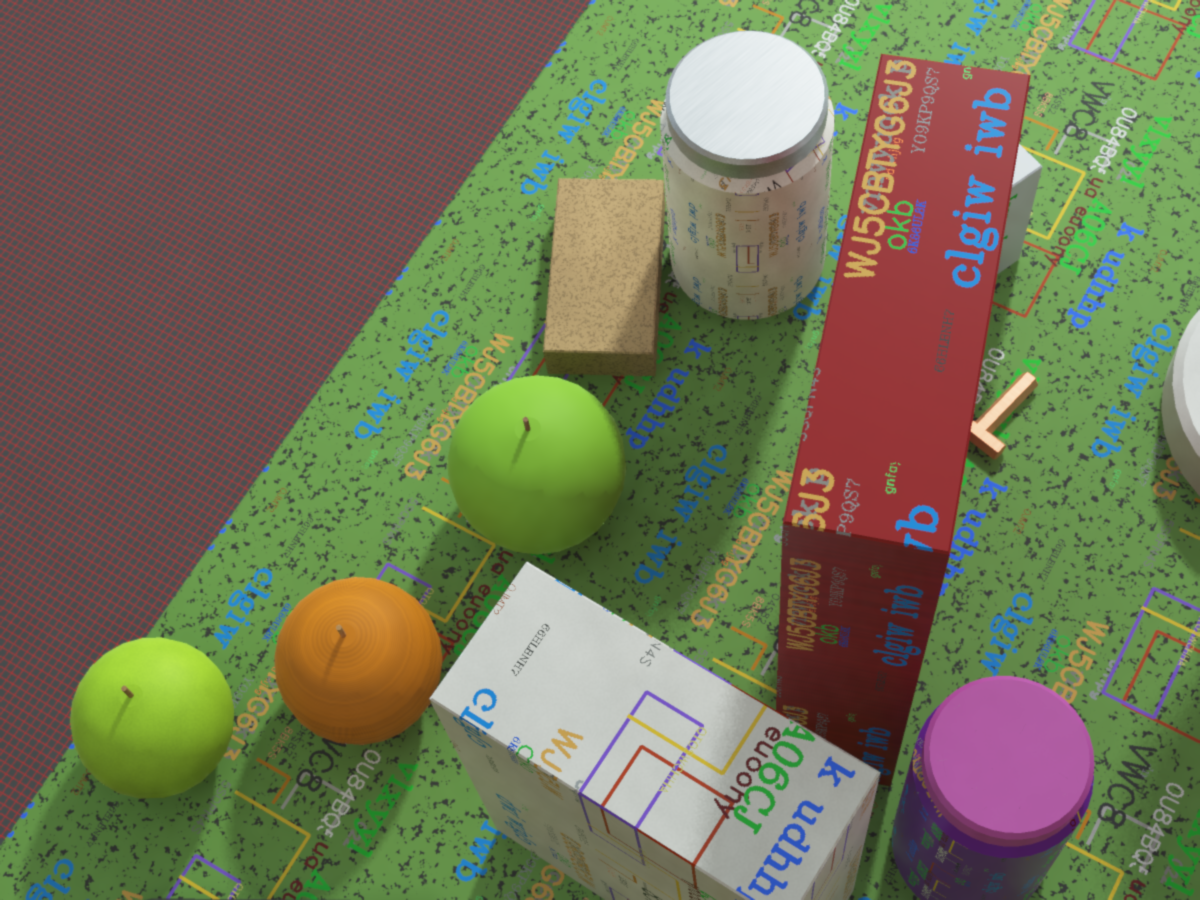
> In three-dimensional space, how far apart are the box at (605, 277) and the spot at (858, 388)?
Just about 13.4 in.
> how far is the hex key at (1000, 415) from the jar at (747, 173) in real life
Somewhere around 7.3 in.
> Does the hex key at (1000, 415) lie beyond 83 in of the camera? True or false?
False.
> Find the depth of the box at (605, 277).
36.9 in or so.
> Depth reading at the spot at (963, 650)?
The depth is 34.1 in.
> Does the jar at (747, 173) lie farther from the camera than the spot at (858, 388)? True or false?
True.
